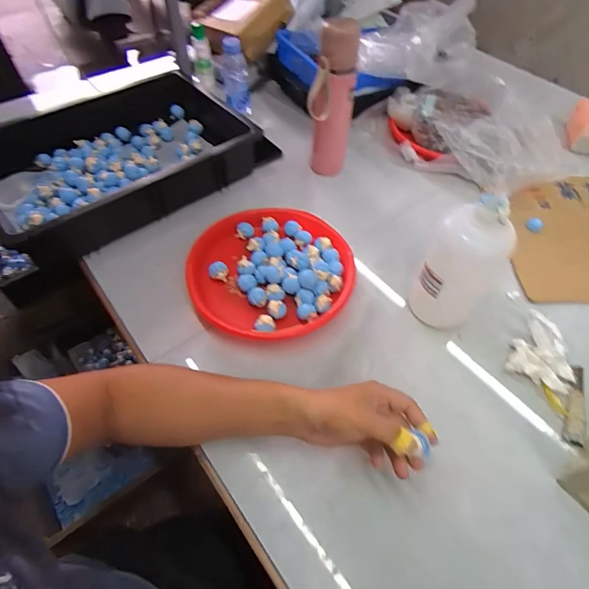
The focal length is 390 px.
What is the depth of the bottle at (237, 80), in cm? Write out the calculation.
Edges: (227, 36), (241, 114)
Real span ≈ 16.9 cm
Apparent span = √((241 − 227)² + (114 − 36)²) = 79 px
Depth = focal length × real span / apparent span = 390 × 16.9 / 79 = 83.4 cm
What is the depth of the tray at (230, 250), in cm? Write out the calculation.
Edges: (185, 274), (355, 274)
Real span ≈ 26.3 cm
Apparent span = 355 − 185 = 170 px
Depth = focal length × real span / apparent span = 390 × 26.3 / 170 = 60.3 cm
